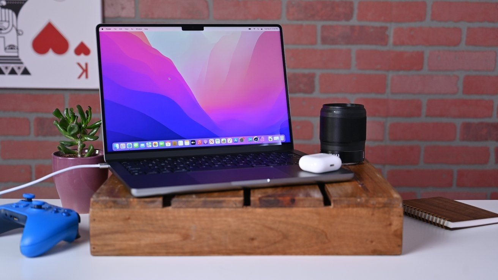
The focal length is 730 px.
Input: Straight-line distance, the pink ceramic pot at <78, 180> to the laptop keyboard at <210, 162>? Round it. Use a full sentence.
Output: distance from the pink ceramic pot at <78, 180> to the laptop keyboard at <210, 162> is roughly 20 centimetres
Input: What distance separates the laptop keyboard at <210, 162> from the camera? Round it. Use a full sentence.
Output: The laptop keyboard at <210, 162> has a depth from the camera of 106 centimetres.
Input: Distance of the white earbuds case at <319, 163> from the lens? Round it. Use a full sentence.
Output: From the look of it, the white earbuds case at <319, 163> is 98 centimetres from the camera.
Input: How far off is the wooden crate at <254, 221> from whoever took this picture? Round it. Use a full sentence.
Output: From where the picture was taken, the wooden crate at <254, 221> is about 91 centimetres away.
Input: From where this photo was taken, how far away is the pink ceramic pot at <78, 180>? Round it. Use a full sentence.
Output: The pink ceramic pot at <78, 180> is at a depth of 106 centimetres.
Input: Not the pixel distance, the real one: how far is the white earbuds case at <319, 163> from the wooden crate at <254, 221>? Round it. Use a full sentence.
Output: The estimated distance from the wooden crate at <254, 221> to the white earbuds case at <319, 163> is 13 centimetres.
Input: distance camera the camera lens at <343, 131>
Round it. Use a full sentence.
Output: Seen from the camera, the camera lens at <343, 131> lies at a depth of 108 centimetres.
